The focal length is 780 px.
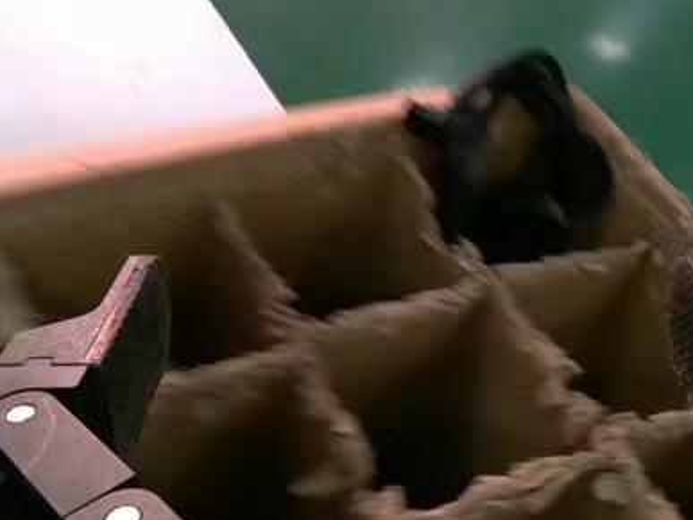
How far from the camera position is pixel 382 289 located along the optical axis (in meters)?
0.403

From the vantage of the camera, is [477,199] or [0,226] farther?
[477,199]

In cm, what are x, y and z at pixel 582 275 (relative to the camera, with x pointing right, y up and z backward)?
(10.6, -0.7, -34.9)

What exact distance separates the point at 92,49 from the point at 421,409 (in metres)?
0.538

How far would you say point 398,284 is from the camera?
1.271ft

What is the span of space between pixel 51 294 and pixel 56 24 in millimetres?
513

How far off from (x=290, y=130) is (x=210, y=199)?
0.151ft

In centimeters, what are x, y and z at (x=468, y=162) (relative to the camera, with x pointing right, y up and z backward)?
(5.7, 4.6, -36.2)

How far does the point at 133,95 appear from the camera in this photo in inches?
28.37

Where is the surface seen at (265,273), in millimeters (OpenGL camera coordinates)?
(-34, -5, -329)

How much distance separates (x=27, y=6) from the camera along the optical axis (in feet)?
2.507

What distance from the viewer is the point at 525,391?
0.317m

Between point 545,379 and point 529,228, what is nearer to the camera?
point 545,379

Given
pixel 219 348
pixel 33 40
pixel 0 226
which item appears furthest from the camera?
pixel 33 40

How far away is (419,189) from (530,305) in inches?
2.85

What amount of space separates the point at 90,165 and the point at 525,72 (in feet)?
0.660

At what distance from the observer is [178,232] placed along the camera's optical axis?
13.50 inches

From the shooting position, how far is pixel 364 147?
1.171ft

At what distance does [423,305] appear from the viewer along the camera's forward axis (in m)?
0.320

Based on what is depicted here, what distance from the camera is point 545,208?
38.0cm

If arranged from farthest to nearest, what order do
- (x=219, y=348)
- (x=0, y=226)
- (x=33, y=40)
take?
1. (x=33, y=40)
2. (x=219, y=348)
3. (x=0, y=226)

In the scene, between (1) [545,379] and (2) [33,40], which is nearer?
(1) [545,379]

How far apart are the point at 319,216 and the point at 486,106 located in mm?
94
